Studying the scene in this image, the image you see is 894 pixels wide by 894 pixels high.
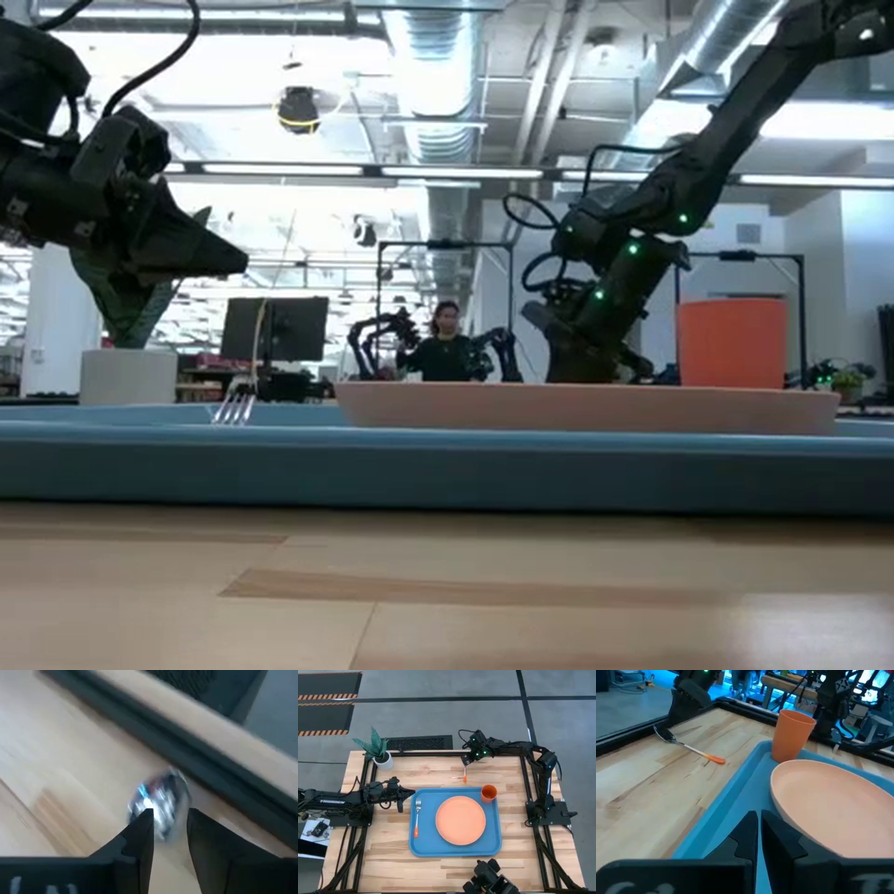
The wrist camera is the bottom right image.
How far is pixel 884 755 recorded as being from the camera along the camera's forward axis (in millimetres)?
642

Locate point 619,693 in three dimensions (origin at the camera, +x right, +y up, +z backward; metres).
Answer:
(-1.852, 1.299, -2.915)

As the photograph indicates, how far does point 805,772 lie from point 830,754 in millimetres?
229

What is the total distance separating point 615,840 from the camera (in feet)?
0.708

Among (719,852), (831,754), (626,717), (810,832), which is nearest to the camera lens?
(719,852)

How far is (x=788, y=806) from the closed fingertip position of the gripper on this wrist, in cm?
22.9

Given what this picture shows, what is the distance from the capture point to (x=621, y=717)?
2335 mm

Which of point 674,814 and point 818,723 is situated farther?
point 818,723

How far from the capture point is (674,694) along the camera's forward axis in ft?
1.257

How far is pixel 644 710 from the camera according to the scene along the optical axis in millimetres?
2654

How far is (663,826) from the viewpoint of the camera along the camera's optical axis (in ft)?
0.809

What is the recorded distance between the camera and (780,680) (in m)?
1.829

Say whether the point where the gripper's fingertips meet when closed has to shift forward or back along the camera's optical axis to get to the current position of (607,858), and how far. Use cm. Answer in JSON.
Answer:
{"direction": "forward", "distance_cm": 8.9}

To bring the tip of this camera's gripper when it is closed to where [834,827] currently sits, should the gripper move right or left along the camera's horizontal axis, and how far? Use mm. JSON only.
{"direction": "right", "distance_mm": 133}

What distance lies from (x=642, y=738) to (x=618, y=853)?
0.878ft

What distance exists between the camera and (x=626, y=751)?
0.354m

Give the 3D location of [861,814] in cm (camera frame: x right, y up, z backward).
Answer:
(20.8, -5.7, -36.2)

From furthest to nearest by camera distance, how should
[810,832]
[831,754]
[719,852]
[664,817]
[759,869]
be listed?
[831,754], [810,832], [664,817], [759,869], [719,852]

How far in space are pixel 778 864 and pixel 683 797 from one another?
0.807ft

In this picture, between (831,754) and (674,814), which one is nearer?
(674,814)

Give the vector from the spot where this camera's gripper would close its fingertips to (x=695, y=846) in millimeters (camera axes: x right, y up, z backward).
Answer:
(-62, -50, -108)

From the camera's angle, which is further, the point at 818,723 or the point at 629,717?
the point at 629,717

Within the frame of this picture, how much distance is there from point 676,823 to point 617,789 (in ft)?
0.340

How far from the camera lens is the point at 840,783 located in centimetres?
41.6

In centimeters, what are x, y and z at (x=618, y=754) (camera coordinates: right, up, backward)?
(-21.9, 4.8, -34.2)

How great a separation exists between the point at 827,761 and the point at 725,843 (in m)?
0.473

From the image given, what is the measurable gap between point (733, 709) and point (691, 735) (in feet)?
0.912
